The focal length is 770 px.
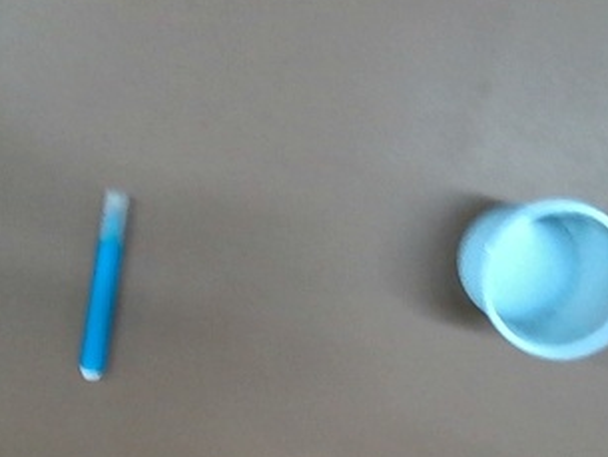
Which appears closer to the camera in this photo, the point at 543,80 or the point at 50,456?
the point at 543,80

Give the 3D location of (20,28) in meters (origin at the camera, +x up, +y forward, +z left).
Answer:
(0.134, 0.537, 0.191)

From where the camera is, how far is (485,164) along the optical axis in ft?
1.73

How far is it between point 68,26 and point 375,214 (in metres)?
0.24

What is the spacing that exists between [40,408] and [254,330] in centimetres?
16.9

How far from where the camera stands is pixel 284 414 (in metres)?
0.55

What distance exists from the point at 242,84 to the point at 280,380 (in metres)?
0.21

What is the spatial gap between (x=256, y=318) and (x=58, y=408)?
161 millimetres

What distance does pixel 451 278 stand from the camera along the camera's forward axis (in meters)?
0.53

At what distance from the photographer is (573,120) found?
0.52m

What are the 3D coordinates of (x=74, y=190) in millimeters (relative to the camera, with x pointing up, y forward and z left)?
(26, 545, 159)

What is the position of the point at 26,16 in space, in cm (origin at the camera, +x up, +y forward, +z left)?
(14.2, 53.6, 18.7)

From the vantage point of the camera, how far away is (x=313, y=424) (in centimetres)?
54.9

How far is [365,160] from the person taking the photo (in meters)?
0.53

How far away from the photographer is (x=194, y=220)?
541 mm

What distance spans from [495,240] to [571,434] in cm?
18.4

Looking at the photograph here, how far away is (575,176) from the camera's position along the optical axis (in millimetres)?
523

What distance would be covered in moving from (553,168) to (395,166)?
0.11m

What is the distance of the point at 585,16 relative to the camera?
51.4 centimetres

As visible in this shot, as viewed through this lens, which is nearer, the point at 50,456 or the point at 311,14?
the point at 311,14
